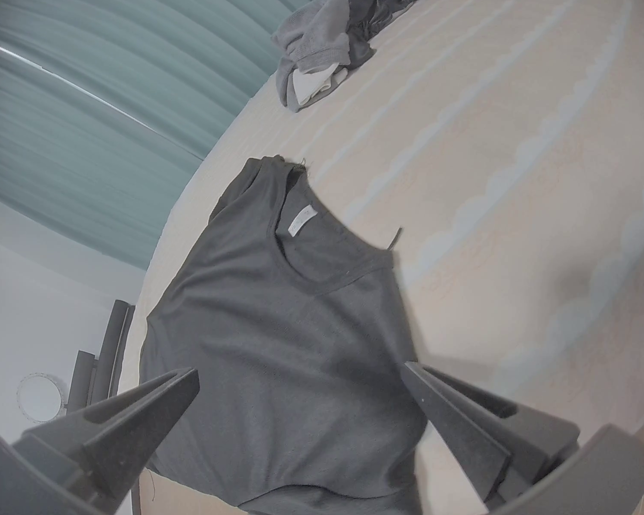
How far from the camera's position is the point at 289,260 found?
0.208 meters

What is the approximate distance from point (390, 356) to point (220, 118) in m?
1.734

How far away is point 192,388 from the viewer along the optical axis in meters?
0.080

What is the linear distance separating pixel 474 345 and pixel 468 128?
0.477ft

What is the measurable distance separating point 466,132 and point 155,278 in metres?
0.993

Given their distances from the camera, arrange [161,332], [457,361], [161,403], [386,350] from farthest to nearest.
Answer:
[161,332] > [386,350] > [457,361] > [161,403]

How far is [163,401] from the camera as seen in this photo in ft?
0.187

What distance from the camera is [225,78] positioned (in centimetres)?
112.0

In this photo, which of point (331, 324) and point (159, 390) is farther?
point (331, 324)

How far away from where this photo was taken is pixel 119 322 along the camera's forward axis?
164.7 centimetres

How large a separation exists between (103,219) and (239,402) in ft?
8.220

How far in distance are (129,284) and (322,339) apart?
284.3 centimetres

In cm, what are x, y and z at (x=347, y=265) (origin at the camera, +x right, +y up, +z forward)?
(1.8, -0.6, 16.1)

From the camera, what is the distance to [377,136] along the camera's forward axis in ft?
0.659

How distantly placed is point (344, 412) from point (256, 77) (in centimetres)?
169.9

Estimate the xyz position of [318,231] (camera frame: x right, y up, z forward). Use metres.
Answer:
(-0.003, 0.023, 0.195)

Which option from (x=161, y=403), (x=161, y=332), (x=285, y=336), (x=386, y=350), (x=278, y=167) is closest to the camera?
(x=161, y=403)

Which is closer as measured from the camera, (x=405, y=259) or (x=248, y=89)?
(x=405, y=259)

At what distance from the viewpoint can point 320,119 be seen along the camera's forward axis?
29.7cm

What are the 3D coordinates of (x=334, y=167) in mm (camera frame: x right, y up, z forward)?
(15, 96, 228)

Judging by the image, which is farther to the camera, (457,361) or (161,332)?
(161,332)

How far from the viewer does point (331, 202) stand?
20.8 centimetres

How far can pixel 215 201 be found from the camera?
0.503m
